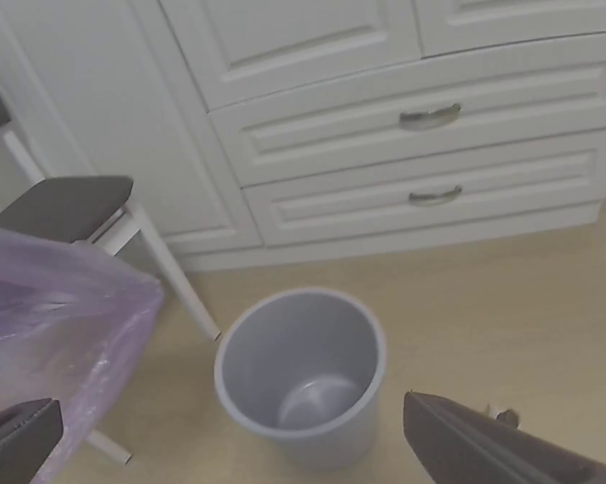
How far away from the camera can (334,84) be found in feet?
2.04

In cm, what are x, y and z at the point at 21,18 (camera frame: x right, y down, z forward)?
(-53.7, -44.6, 51.9)

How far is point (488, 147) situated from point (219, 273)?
0.71 metres

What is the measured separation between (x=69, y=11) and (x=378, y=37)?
1.840 feet

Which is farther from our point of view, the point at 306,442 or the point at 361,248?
the point at 361,248

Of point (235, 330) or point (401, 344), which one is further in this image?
point (401, 344)

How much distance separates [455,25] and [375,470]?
71.9 centimetres

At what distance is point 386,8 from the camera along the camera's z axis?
531 mm

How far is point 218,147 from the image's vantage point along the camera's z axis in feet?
2.37

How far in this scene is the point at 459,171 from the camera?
72.5 cm

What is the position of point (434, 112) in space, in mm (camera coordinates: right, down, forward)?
(239, -223, 635)

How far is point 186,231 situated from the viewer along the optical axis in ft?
2.96

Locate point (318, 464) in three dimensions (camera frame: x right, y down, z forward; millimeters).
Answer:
(35, 344, 538)

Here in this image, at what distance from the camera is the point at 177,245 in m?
0.94

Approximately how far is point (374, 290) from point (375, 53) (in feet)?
1.61

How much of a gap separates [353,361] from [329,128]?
0.41 m

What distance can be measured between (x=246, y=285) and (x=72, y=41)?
27.26 inches

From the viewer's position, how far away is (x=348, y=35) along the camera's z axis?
56.4 centimetres

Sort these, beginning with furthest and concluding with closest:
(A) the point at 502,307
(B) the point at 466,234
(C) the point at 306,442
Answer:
(B) the point at 466,234 > (A) the point at 502,307 > (C) the point at 306,442

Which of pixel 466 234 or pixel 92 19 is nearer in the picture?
pixel 92 19

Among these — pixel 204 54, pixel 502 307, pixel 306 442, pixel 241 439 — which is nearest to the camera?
pixel 306 442

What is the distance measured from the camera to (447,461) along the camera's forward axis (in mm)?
83

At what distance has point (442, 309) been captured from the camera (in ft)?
2.48
